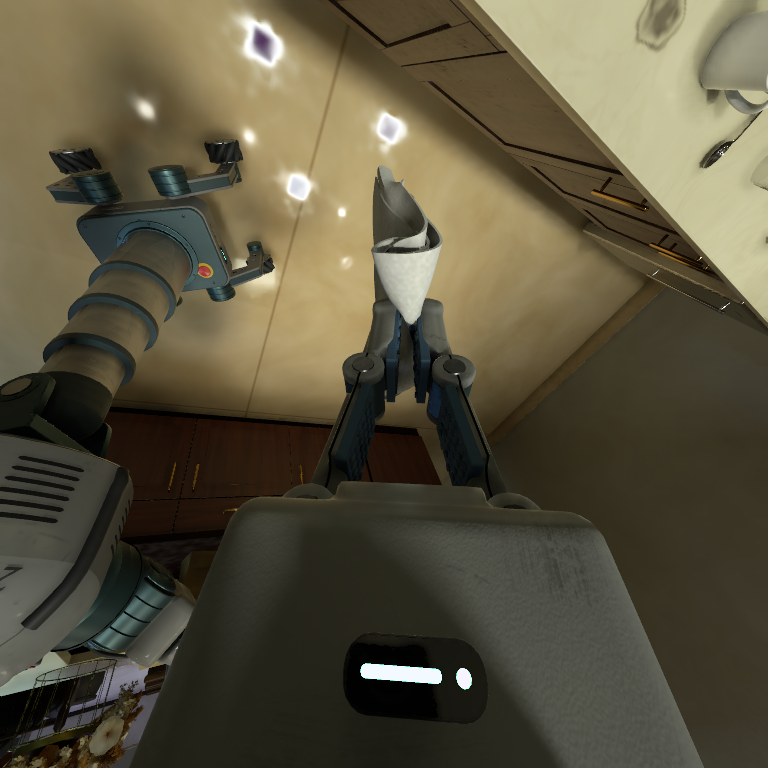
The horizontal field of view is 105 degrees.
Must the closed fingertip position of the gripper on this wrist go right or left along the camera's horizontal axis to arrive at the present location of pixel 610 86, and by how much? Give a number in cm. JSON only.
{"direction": "right", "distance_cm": 32.5}

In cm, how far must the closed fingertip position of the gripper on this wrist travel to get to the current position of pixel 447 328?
183.8

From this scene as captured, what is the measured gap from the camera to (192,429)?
5.511ft

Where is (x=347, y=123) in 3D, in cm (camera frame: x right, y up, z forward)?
(-13.4, 95.6, 107.3)

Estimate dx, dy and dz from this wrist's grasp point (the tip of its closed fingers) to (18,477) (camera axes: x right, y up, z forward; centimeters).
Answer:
(-37.6, -11.5, 15.8)

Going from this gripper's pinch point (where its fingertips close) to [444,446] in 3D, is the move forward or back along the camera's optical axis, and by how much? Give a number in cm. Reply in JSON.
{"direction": "back", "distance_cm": 3.2}

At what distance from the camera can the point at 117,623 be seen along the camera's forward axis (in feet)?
1.411

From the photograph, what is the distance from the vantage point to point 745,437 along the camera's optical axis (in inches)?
63.24

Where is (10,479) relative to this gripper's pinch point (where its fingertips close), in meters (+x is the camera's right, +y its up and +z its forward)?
(-0.378, -0.115, 0.153)

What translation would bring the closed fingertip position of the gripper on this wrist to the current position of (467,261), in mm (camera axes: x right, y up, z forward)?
(445, 647, 1462)

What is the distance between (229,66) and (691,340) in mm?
2697

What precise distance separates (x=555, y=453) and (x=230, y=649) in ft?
9.490

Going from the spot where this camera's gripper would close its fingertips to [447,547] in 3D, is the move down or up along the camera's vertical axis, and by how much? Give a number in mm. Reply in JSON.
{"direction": "down", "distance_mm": 49}

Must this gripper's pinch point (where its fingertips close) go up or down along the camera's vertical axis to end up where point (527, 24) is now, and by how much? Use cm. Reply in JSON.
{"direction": "up", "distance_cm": 42.7}

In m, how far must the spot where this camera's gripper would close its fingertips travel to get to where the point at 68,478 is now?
0.425

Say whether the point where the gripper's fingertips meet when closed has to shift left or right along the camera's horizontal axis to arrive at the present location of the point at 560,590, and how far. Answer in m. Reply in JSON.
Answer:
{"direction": "right", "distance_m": 0.017}

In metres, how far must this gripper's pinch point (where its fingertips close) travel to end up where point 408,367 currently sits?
0.017

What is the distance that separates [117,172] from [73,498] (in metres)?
1.236

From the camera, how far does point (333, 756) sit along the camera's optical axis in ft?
0.114

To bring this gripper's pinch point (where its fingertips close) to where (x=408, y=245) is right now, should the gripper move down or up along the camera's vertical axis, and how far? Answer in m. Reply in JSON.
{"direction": "up", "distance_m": 0.032}
